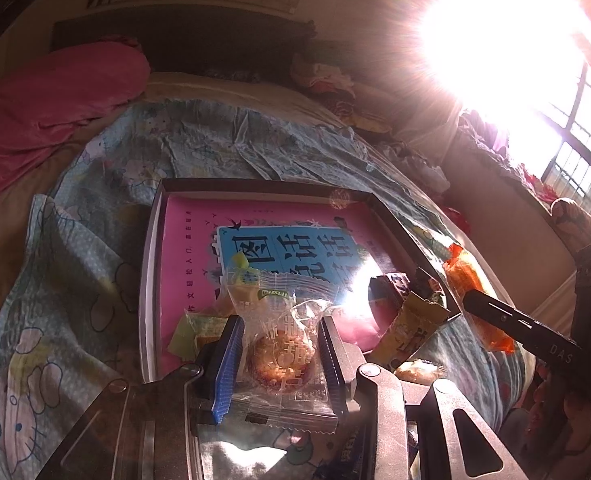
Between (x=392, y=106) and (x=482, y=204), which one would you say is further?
(x=392, y=106)

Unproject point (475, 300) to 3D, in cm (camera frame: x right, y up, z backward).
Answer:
(14.0, -4.4, -15.2)

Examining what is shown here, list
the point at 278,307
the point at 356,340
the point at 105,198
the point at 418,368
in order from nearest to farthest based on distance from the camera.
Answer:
1. the point at 278,307
2. the point at 418,368
3. the point at 356,340
4. the point at 105,198

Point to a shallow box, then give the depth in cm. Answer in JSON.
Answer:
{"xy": [149, 289], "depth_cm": 17.0}

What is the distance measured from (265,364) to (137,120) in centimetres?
56.3

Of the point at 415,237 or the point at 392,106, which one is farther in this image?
the point at 392,106

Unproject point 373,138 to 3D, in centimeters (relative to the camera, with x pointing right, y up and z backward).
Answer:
(54.8, 71.6, -159.5)

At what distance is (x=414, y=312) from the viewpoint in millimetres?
136

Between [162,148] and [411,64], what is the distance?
1.992 meters

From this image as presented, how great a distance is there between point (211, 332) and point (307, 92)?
1.714m

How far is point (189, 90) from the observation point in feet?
2.689

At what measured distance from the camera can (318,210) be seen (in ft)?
1.118

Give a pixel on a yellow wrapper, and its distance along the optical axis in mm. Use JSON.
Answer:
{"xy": [413, 329], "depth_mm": 134}

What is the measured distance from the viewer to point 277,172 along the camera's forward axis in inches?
15.38

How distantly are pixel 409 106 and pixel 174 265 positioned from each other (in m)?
1.983

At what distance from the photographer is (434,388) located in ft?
0.204

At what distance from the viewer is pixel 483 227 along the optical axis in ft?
4.305

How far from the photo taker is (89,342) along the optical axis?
128 millimetres

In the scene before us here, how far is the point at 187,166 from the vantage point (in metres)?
0.336

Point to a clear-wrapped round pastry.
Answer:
[282,355]
